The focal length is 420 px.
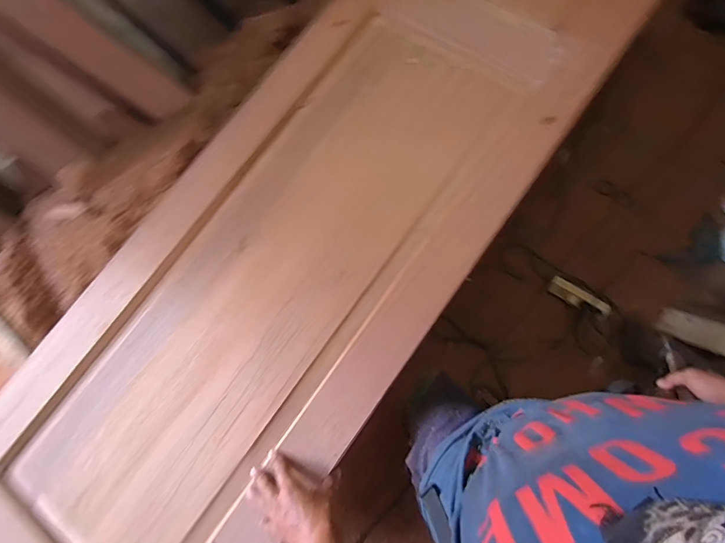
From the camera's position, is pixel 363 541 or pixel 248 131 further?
pixel 363 541

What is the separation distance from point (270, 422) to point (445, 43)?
81.3 cm

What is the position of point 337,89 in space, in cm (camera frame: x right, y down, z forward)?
(-4.8, -38.4, 88.9)

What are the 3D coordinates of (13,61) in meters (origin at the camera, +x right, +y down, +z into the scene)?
(-0.724, -0.441, 0.950)

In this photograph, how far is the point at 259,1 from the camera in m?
1.122

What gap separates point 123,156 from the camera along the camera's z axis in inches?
41.95

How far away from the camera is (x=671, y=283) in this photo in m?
1.381

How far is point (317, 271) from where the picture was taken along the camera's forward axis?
837 mm

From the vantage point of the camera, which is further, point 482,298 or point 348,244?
point 482,298

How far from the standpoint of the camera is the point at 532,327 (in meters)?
1.436

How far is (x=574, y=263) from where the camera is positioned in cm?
158.6

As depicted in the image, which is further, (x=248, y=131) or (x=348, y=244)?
(x=248, y=131)

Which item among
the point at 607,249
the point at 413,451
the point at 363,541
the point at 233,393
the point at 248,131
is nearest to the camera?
the point at 413,451

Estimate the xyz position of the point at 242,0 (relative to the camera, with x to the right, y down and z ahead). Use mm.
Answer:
(-301, -698, 1107)

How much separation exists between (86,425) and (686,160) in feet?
6.162

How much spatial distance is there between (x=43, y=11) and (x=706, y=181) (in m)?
1.952

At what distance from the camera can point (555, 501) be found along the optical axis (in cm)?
25.6

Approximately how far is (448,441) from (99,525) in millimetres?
624

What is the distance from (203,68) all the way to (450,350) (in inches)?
45.39

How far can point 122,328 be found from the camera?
85.1 centimetres

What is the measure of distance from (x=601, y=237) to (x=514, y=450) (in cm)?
140.2

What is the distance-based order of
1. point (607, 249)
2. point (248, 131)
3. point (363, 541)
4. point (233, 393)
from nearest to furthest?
1. point (233, 393)
2. point (248, 131)
3. point (363, 541)
4. point (607, 249)

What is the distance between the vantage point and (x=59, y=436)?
0.803 metres
